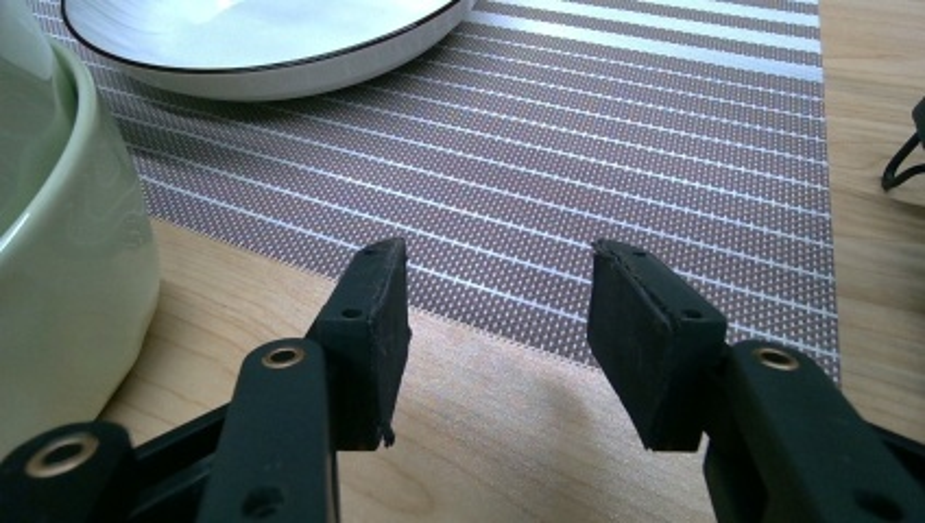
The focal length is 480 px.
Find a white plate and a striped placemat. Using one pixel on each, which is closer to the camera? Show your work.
White plate: at (225, 49), depth: about 20.8 cm
Striped placemat: at (596, 118), depth: about 18.1 cm
Comparison: 18.1 < 20.8
Closer: striped placemat
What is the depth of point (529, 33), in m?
0.217
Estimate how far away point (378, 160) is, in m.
0.172
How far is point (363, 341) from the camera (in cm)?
7.1
